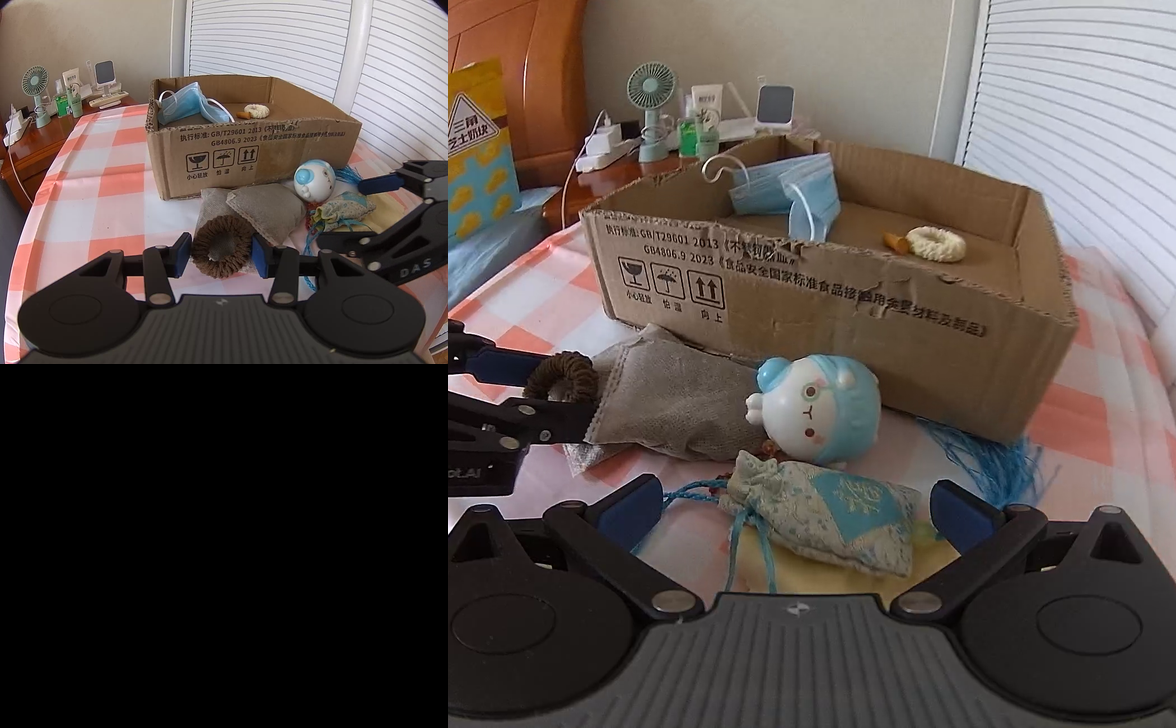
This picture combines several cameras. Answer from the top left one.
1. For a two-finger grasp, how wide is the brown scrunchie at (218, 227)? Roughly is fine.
Approx. 4 cm
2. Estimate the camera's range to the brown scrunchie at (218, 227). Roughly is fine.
Approx. 13 cm
